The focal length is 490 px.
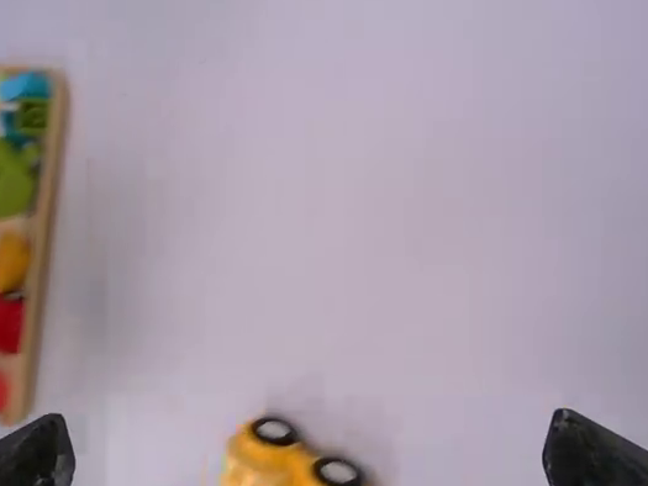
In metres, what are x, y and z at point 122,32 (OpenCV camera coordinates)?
(-0.162, -0.169, 0.388)

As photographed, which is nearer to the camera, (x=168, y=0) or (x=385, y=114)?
(x=385, y=114)

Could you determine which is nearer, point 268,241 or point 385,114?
point 385,114

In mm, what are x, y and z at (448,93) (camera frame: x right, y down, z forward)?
(61, -73, 241)

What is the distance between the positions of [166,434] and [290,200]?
0.660 feet

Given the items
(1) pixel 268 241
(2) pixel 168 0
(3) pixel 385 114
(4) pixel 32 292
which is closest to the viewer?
(3) pixel 385 114

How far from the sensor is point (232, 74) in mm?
320

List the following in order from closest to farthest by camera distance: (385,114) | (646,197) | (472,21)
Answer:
(646,197) < (472,21) < (385,114)

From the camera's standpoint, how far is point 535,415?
0.701 feet

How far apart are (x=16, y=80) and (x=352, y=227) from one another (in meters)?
0.36

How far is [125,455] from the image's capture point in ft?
1.23

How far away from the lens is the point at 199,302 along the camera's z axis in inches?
13.05

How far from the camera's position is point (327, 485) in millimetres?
254

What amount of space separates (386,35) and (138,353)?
0.28 meters

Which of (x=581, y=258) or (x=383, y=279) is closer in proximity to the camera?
(x=581, y=258)

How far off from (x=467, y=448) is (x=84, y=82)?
410 mm

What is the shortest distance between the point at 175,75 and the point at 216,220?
11.5cm

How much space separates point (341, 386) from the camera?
268mm

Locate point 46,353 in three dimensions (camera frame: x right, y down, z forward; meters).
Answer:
(-0.264, 0.105, 0.444)

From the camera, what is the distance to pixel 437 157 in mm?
243

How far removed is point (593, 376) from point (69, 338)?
40.6cm

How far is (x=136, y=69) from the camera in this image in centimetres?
37.7

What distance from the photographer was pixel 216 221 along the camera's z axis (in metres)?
0.32
